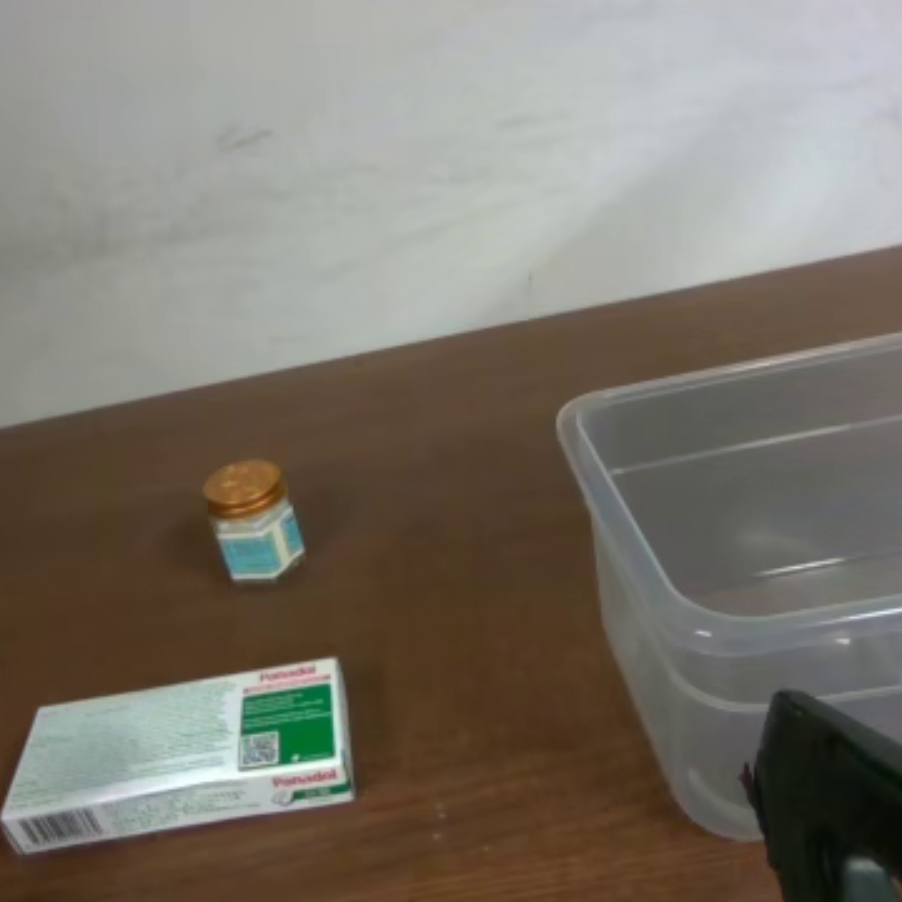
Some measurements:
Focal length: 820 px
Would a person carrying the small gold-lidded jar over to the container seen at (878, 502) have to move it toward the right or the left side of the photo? right
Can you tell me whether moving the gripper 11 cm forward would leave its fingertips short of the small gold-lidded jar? Yep.
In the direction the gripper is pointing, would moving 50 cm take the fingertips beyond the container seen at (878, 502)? Yep.
